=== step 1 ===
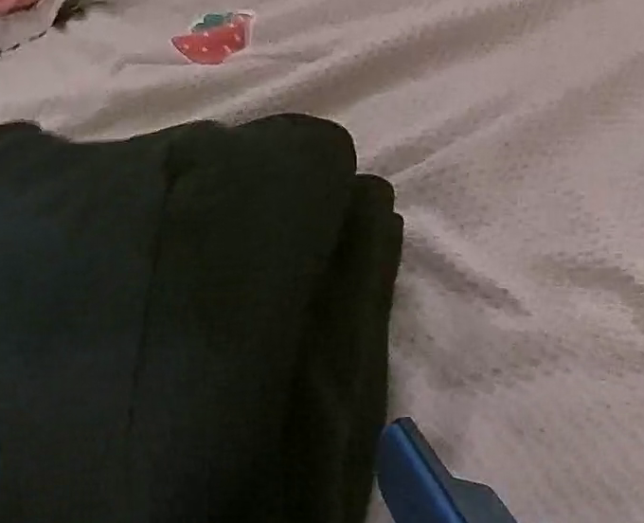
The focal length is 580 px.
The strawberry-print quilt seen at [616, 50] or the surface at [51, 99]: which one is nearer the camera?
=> The strawberry-print quilt seen at [616, 50] is nearer the lens.
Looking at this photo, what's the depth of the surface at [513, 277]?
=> Somewhere near 18.3 centimeters.
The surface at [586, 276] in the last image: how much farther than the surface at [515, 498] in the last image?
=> The surface at [586, 276] in the last image sits 3.4 centimeters further back.
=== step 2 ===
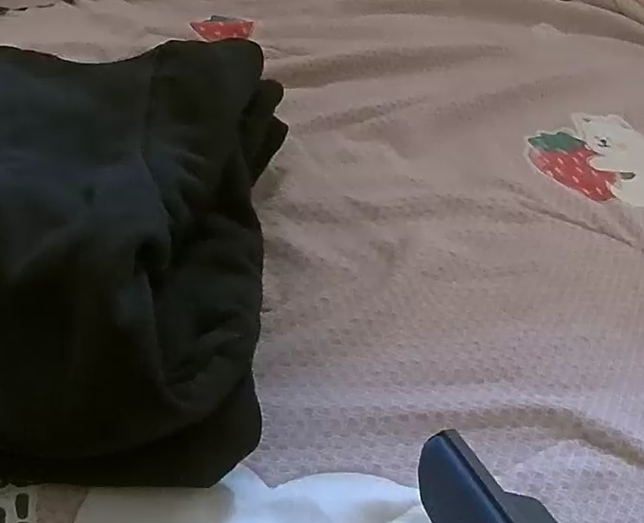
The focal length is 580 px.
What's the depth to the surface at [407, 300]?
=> Looks like 23.7 centimeters.
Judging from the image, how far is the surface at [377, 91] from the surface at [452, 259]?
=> Approximately 16.0 centimeters.
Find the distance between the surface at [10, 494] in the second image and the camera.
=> The camera is 16.2 centimeters from the surface at [10, 494] in the second image.
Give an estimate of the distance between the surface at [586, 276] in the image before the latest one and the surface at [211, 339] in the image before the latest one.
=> It comes to 11.9 centimeters.
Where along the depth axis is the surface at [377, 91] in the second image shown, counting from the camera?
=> About 37.1 centimeters.
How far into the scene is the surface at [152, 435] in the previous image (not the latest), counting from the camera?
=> That's 12.6 centimeters.
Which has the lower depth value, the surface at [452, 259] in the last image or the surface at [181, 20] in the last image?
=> the surface at [452, 259] in the last image
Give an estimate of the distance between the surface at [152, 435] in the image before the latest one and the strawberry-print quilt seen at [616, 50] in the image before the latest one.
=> Best guess: 24.1 centimeters.
